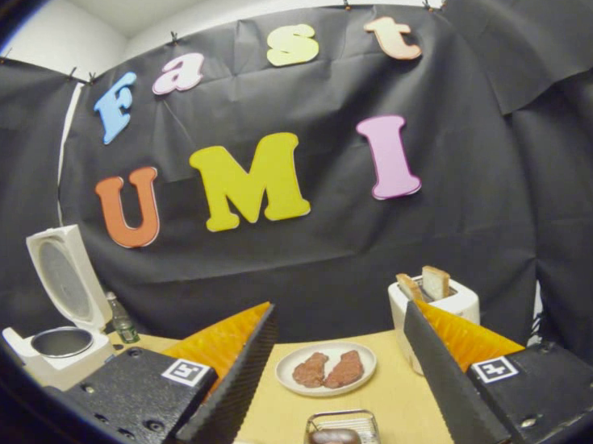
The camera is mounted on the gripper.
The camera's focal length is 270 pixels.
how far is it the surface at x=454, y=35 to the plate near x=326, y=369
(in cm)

Close to 143 cm.

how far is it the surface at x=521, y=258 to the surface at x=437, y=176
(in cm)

Close to 46 cm.

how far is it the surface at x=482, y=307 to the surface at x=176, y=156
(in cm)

Close to 126 cm.

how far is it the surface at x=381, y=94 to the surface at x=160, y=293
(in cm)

Close to 116 cm.

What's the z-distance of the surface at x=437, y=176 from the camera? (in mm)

Roughly 749 mm from the viewpoint.

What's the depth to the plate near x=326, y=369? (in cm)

Roughly 45 cm from the viewpoint.

